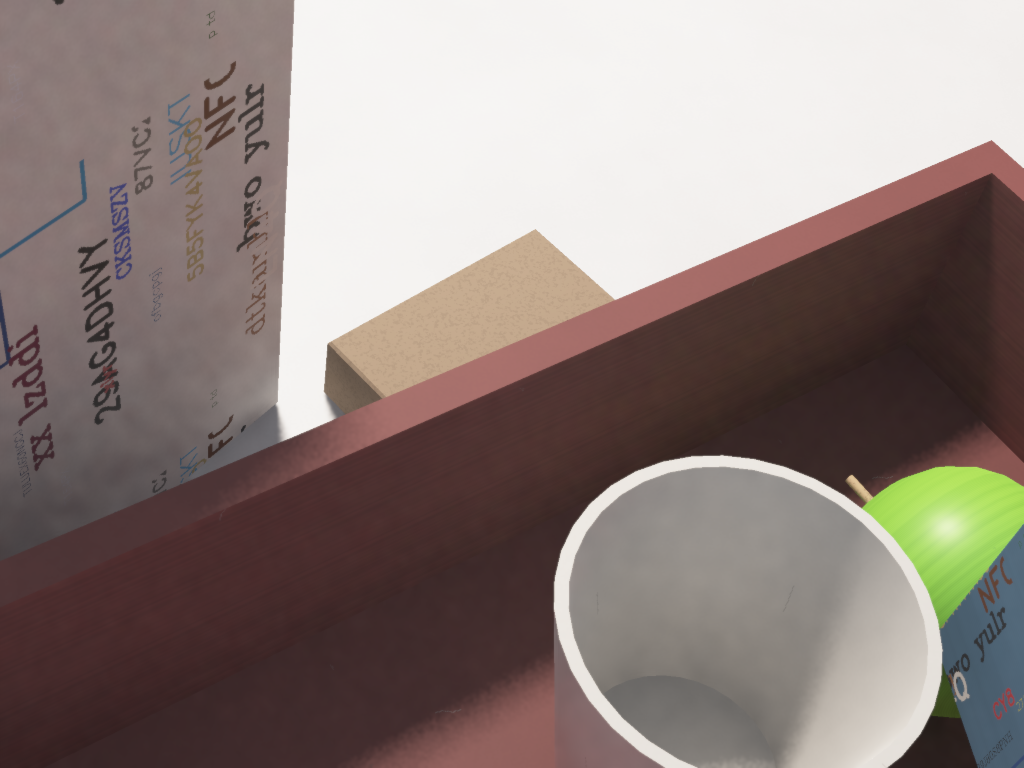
> Depth order question: does the spot at pixel (956, 562) come after the spot at pixel (863, 342) going away from the camera?
A) Yes B) No
B)
> For this image, determine the depth of the spot at pixel (957, 339).
A) 99.3 centimeters B) 47.1 centimeters C) 68.4 centimeters
B)
> I need the actual distance from the spot at pixel (563, 411) to the spot at pixel (849, 14), not the on-screen one.
A) 11.2 centimeters B) 17.7 centimeters C) 28.0 centimeters D) 44.4 centimeters
C)
> Compute the depth difference, the spot at pixel (849, 14) minus the spot at pixel (962, 693).
A) 35.7 centimeters B) 17.7 centimeters C) 12.5 centimeters D) 25.2 centimeters
D)
